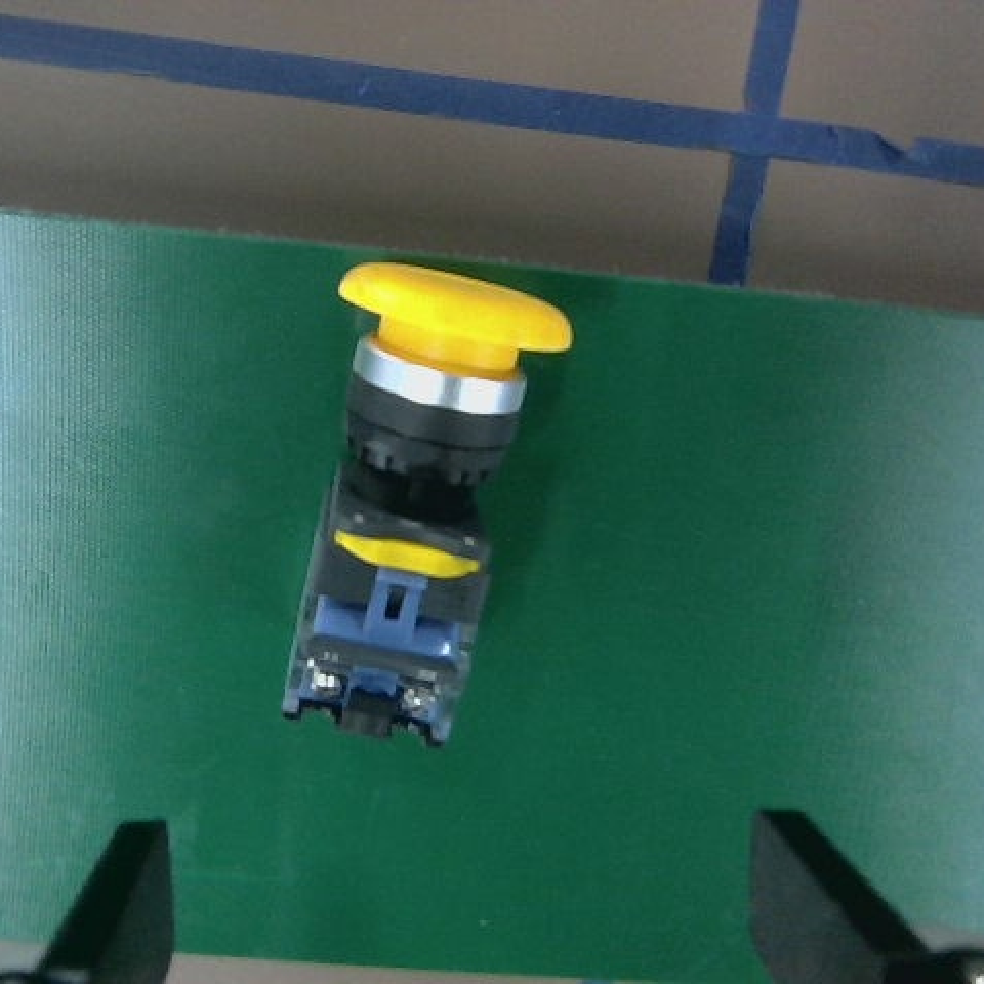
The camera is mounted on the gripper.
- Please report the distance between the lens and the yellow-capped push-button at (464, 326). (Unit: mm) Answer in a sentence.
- I'd say 153 mm.
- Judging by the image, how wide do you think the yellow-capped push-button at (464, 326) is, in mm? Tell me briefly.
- About 16 mm.
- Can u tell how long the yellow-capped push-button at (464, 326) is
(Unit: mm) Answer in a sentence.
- I make the yellow-capped push-button at (464, 326) about 38 mm.
